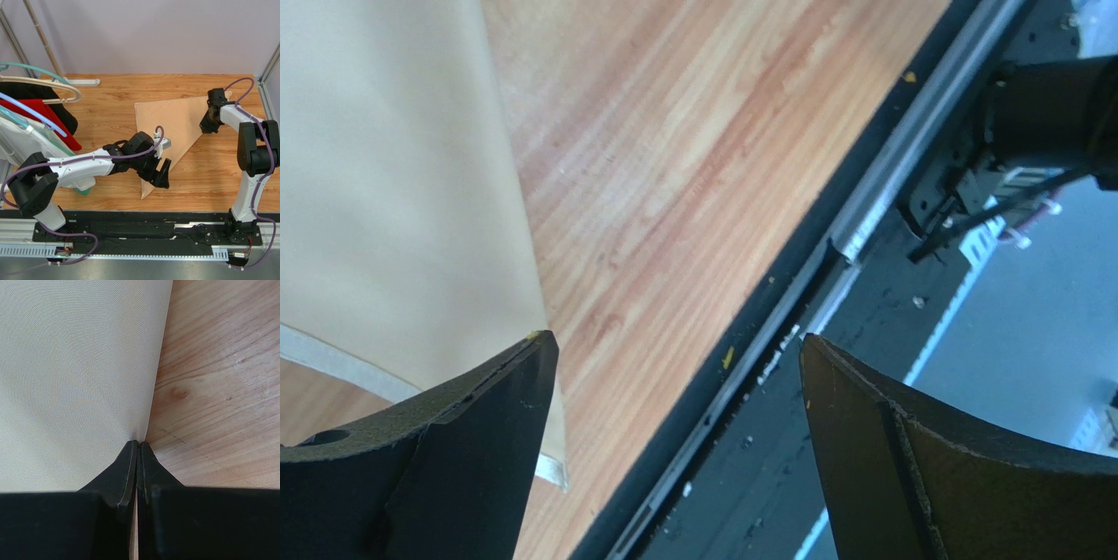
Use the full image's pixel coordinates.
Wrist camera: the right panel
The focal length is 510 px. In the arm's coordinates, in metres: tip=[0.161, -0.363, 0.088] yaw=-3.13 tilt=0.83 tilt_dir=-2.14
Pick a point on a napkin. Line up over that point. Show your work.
Napkin: at (327, 175)
Going straight down, the gripper lands at: (582, 294)
Error right in the picture ~ -0.085 m
Error up in the picture ~ 0.050 m
Picture right, in the arm's axes = (cos(yaw), sin(yaw)) = (cos(-3.13), sin(-3.13)) = (-1.000, -0.012)
Picture up, in the arm's axes = (-sin(yaw), cos(yaw)) = (0.012, -1.000)
Move = error right * picture right + error up * picture up = -0.085 * (-1.000, -0.012) + 0.050 * (0.012, -1.000) = (0.086, -0.049) m
New position = tip + move = (0.161, -0.363) + (0.086, -0.049) = (0.247, -0.412) m
Length of the move = sqrt(0.086**2 + (-0.049)**2) = 0.099 m
Already lined up (within 0.02 m)? 0.099 >= 0.02, so no
